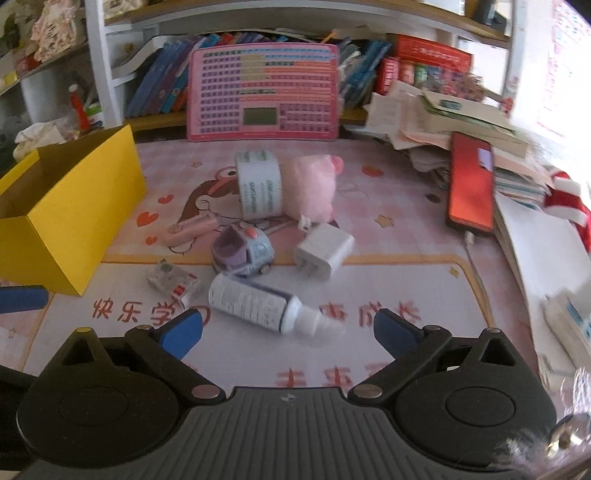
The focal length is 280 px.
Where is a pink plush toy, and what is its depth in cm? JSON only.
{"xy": [308, 179], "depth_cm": 29.0}
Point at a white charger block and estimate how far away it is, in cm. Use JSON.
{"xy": [327, 245], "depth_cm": 26.9}
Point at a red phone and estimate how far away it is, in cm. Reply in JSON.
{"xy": [471, 202], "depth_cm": 31.1}
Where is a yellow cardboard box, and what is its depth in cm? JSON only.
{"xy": [66, 200], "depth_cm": 21.6}
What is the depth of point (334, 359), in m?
0.211
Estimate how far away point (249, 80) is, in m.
0.487
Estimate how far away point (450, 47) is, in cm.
45.1
